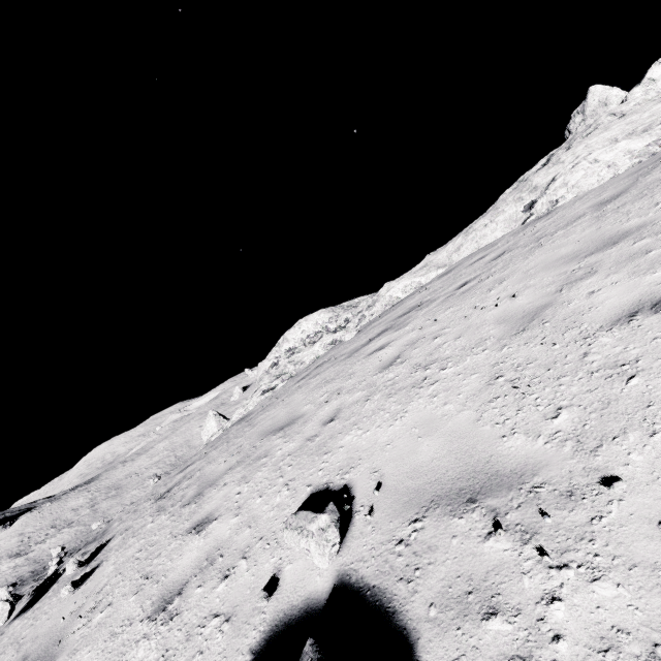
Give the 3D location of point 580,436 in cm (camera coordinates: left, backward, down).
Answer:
(-180, -238, 76)

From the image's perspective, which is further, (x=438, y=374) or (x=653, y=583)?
(x=438, y=374)

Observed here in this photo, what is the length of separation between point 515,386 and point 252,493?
364 centimetres

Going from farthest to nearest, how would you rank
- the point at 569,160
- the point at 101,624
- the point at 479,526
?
1. the point at 569,160
2. the point at 101,624
3. the point at 479,526

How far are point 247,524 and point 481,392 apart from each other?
3.14 meters

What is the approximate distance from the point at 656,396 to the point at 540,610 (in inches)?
65.0

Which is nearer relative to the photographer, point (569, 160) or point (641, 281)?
point (641, 281)

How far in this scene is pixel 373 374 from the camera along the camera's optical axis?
5684mm

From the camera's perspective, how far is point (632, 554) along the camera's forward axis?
1665 mm

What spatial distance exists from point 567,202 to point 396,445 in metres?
8.22

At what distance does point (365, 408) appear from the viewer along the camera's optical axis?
15.7 ft

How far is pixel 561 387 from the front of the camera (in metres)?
2.88

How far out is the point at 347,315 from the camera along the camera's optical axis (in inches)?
551

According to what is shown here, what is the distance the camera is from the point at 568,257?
4945mm

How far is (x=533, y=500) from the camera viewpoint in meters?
2.19

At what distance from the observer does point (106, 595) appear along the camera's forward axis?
4.58 m

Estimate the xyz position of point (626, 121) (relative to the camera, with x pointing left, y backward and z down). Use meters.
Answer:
(-8.86, -9.90, -6.26)

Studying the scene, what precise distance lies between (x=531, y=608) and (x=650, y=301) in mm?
2972

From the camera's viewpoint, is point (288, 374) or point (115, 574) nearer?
point (115, 574)

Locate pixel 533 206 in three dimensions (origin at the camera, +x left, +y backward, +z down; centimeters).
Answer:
(-585, -952, -359)

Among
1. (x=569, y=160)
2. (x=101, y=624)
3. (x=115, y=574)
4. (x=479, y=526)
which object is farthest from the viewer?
(x=569, y=160)

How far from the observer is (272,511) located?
3914 millimetres

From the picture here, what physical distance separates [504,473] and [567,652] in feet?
3.54
